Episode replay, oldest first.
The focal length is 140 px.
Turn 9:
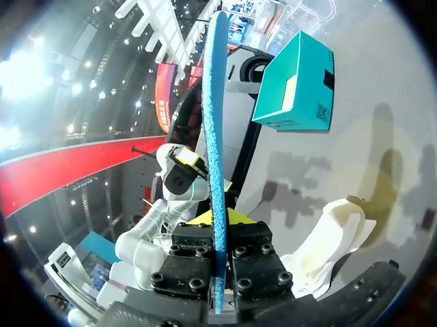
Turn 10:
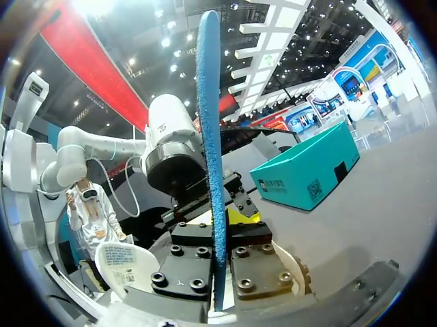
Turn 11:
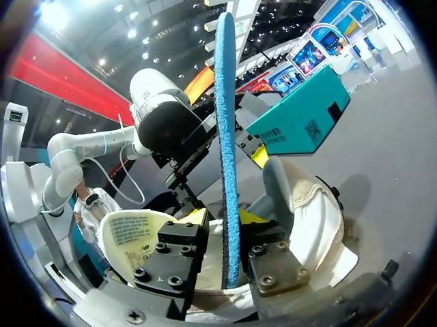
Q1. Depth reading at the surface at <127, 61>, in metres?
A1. 3.59 m

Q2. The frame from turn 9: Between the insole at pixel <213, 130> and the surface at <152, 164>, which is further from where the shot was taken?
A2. the surface at <152, 164>

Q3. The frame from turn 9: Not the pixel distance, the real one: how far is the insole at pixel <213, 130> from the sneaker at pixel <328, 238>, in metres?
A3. 0.25 m

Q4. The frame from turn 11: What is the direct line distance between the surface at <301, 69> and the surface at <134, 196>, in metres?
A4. 8.15 m

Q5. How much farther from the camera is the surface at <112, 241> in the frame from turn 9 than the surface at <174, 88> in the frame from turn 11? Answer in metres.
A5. 4.59 m

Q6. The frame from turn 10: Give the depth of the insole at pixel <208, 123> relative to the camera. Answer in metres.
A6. 0.07 m

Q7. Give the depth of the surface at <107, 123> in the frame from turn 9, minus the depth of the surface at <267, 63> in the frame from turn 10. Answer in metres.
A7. -1.44 m

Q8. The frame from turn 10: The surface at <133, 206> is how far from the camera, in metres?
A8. 2.27 m

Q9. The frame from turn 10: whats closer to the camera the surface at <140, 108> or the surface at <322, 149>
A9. the surface at <322, 149>

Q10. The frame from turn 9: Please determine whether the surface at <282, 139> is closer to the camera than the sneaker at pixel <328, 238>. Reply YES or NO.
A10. NO

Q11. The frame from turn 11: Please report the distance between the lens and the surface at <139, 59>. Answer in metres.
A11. 3.86 m

